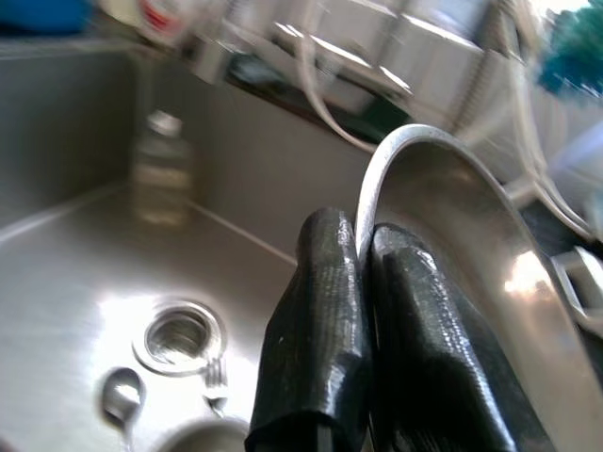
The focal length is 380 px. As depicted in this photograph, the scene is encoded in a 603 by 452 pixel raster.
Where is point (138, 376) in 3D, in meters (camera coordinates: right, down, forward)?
(-0.174, 0.165, 0.405)

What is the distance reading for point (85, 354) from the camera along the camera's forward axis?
404 millimetres

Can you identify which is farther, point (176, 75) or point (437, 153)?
point (176, 75)

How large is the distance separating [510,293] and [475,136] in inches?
11.09

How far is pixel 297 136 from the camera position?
491 mm

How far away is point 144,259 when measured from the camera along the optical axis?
521 millimetres

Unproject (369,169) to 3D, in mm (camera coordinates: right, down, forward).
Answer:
(19, -15, 108)

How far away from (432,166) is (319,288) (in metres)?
0.129

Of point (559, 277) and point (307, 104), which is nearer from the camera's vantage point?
point (559, 277)

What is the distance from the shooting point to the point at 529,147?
36.9 cm

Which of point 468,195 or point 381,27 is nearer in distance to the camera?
point 468,195

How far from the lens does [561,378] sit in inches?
7.27

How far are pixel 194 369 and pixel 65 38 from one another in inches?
16.16

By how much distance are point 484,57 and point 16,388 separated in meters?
0.581

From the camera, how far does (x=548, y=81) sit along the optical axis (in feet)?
0.952

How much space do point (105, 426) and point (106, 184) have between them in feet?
1.175

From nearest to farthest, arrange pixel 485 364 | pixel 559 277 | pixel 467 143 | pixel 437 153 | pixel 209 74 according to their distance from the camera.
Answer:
pixel 485 364
pixel 437 153
pixel 559 277
pixel 467 143
pixel 209 74

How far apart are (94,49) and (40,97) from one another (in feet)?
0.292

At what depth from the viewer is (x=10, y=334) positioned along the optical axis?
1.299 feet

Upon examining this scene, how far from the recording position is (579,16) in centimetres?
27.6

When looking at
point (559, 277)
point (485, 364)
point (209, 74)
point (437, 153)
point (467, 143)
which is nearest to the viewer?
point (485, 364)

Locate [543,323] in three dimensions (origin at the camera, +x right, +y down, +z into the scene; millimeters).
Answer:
(124, 53, 196)

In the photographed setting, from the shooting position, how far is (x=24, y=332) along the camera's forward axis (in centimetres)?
40.2
